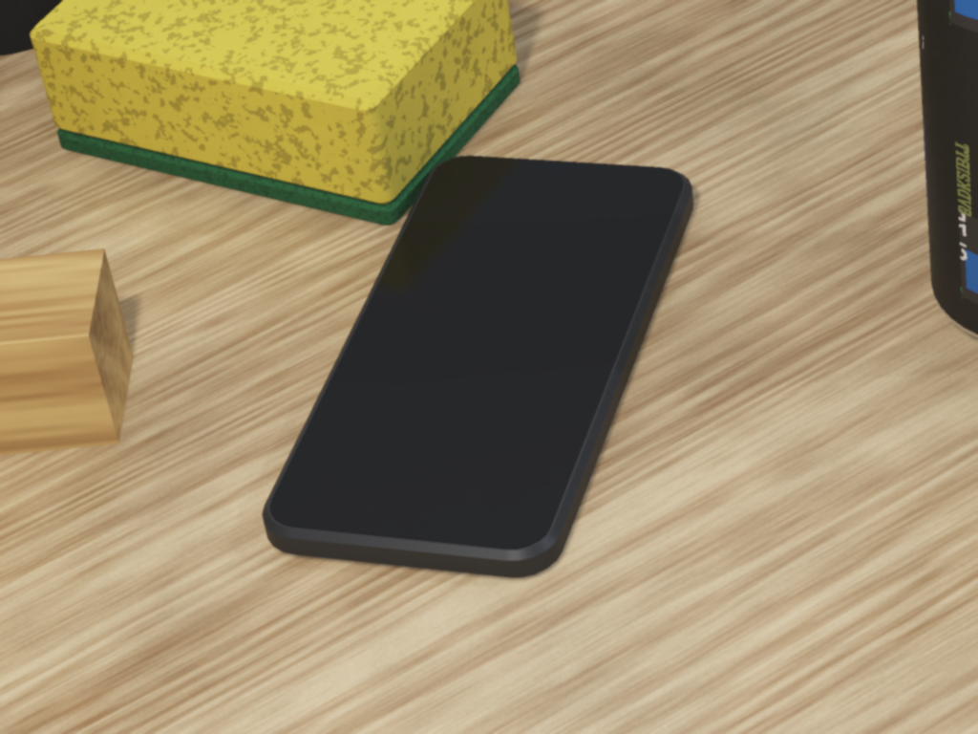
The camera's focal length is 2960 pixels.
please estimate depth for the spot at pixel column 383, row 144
Approx. 28.7 inches.
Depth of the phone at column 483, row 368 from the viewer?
Approx. 26.8 inches.
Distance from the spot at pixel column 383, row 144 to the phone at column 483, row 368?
Approx. 3.0 inches.
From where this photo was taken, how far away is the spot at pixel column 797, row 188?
Approx. 28.8 inches.
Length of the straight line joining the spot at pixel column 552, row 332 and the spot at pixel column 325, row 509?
Approx. 2.9 inches.
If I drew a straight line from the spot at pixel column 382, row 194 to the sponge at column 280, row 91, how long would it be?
Approx. 1.4 inches.
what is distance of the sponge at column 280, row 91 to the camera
Approx. 28.8 inches.
